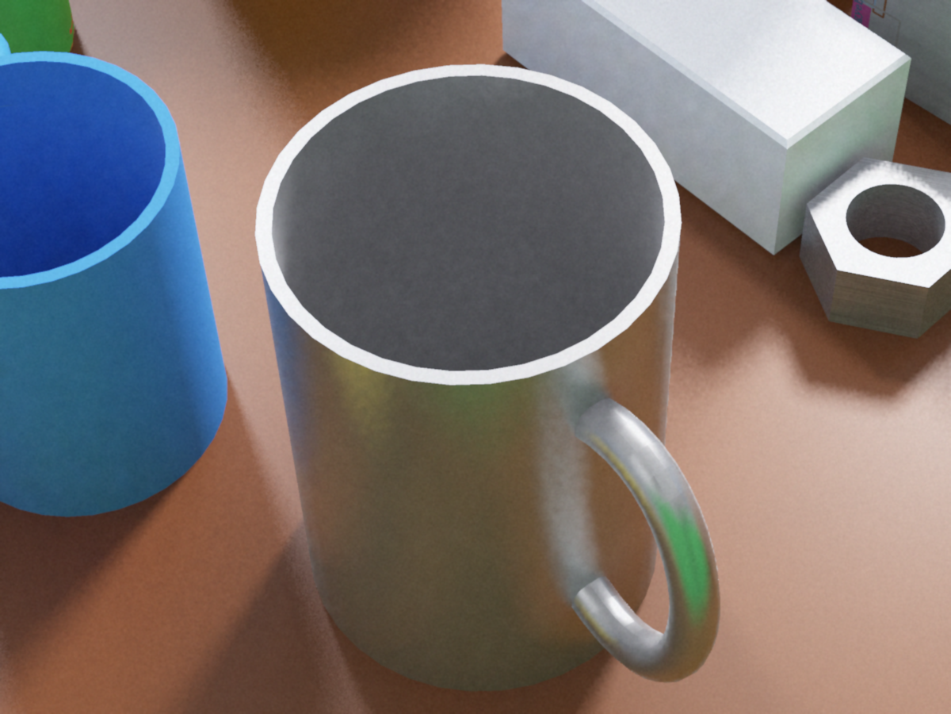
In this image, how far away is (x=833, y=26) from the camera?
53.7 cm

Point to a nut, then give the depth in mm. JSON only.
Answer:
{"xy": [871, 277], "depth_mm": 515}

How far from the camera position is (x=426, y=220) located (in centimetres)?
46.3

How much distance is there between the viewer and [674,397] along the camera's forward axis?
0.519 m

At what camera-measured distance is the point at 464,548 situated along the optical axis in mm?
425

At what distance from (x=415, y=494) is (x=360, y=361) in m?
0.038

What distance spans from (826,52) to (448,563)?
181mm

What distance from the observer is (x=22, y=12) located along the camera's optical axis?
0.560 metres

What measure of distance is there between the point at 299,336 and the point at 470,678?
108 millimetres

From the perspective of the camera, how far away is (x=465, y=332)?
49.6 cm

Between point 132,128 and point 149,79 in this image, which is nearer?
point 132,128

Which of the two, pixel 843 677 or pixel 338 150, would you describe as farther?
pixel 843 677

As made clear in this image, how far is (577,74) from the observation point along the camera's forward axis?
1.868 ft

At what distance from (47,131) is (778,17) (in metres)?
0.186

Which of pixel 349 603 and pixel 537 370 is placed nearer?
pixel 537 370

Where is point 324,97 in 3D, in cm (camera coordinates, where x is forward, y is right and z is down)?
(58.6, -4.2, -7.2)

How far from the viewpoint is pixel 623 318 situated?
390 millimetres

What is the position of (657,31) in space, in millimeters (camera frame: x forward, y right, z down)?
(537, 46, -82)
